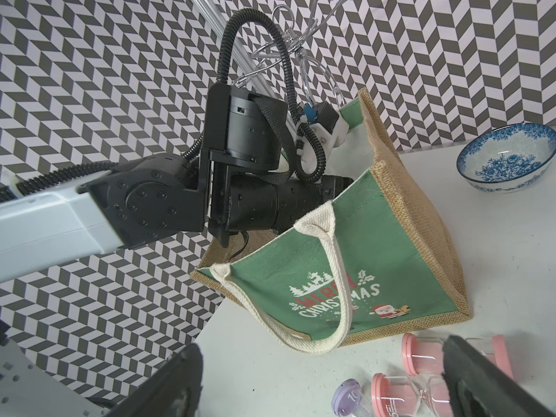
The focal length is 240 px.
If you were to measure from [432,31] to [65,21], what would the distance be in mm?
715

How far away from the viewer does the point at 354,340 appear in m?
0.343

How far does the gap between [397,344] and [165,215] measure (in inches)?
12.65

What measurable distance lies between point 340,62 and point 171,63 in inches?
16.86

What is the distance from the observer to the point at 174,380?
0.080 m

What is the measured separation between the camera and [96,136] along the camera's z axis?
59.4 cm

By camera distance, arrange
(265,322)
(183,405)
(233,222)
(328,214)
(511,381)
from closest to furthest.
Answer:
(511,381) < (183,405) < (328,214) < (233,222) < (265,322)

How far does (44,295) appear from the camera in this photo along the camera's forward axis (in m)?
0.565

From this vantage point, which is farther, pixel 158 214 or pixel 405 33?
pixel 405 33

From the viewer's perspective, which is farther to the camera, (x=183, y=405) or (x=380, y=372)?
(x=380, y=372)

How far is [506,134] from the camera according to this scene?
35.2 cm

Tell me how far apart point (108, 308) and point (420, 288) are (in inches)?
27.35

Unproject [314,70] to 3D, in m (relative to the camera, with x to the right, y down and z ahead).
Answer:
(0.098, -0.328, 0.612)

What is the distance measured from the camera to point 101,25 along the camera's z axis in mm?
580

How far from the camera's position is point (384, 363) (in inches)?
11.78

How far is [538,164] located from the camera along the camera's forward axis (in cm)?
31.0

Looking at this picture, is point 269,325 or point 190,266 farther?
point 190,266

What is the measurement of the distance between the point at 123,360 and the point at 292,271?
2.128 feet

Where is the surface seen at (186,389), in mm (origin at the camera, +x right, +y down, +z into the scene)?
(-32, 60, 86)

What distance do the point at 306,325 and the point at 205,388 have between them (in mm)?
326

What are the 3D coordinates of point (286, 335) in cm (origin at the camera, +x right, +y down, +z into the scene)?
(1.1, 13.6, 26.5)

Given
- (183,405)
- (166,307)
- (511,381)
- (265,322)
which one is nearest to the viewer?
(511,381)

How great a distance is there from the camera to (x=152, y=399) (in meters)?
0.071
